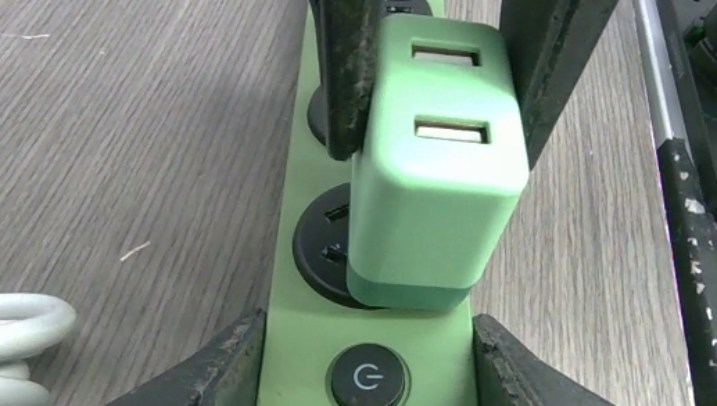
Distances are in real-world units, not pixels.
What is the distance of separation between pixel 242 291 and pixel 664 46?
25.4 centimetres

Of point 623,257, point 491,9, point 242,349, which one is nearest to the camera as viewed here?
point 242,349

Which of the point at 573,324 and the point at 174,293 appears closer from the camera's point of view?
the point at 174,293

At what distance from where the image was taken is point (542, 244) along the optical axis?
0.675ft

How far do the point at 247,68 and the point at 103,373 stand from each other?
0.406ft

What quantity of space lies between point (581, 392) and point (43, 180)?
0.158 metres

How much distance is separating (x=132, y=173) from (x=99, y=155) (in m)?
0.012

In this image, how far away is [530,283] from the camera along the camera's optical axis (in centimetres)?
19.4

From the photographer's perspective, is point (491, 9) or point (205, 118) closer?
point (205, 118)

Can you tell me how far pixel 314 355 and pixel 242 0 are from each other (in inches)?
6.87

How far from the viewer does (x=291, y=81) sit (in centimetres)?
22.8

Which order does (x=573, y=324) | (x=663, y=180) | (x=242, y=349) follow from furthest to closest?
(x=663, y=180), (x=573, y=324), (x=242, y=349)

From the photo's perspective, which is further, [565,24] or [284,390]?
[284,390]

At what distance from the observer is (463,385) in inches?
4.72

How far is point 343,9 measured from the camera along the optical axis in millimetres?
92

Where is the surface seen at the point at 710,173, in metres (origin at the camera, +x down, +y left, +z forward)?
(-0.012, -0.142, 0.238)

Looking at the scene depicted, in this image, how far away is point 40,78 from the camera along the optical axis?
20.2 cm

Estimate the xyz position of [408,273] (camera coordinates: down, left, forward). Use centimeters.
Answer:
(1.4, -1.0, 11.6)

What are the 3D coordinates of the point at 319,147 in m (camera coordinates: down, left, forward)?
(-0.014, 0.010, 0.161)

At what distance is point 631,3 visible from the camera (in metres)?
0.324

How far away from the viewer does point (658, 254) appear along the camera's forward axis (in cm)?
21.5

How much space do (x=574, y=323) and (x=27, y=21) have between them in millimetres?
213

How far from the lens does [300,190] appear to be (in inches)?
5.95
